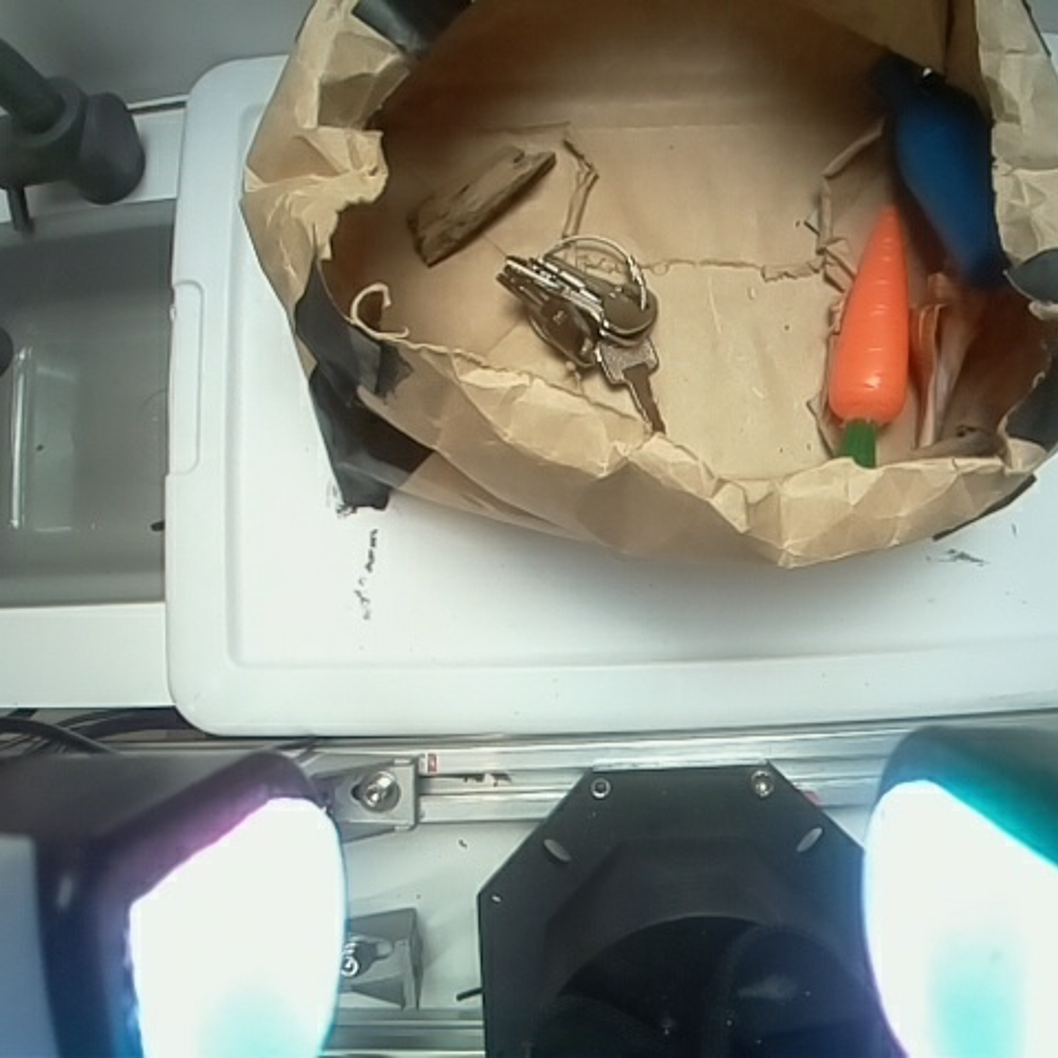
Q: The arm must reach the orange toy carrot, starting from the white lid; which direction across the image is that, left or right?
A: right
Q: If you rotated this photo by 180 degrees, would the white lid be the higher of the two, compared with the wood chip at (481, 203)?
A: yes
Q: Would the left-right distance between the wood chip at (481, 203) and the orange toy carrot start shrinking if the wood chip at (481, 203) rolled toward the right of the picture?
A: yes
Q: In pixel coordinates where y counts downward from the top row, which of the wood chip at (481, 203) or the white lid has the smaller y value?
A: the wood chip
Q: If a tool sweeps the white lid rightward in the camera image, does the white lid get closer to the wood chip at (481, 203)?
A: no
